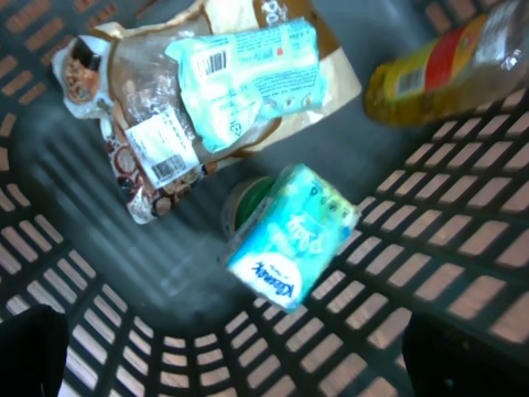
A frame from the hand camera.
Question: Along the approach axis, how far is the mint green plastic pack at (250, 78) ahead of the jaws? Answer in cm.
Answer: 20.5 centimetres

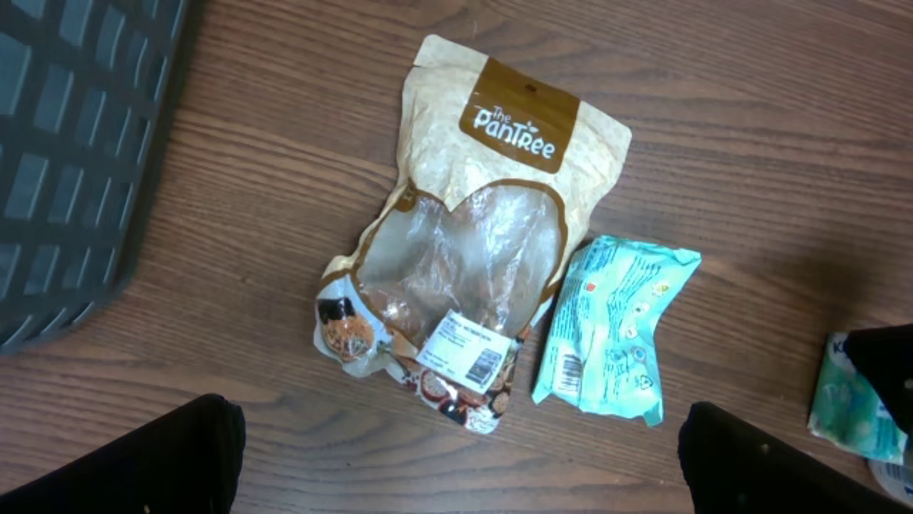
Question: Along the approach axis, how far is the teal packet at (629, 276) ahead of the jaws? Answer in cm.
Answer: 18.2 centimetres

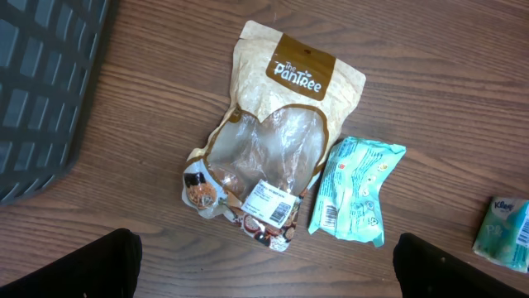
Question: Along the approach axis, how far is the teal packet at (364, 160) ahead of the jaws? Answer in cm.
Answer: 18.2 centimetres

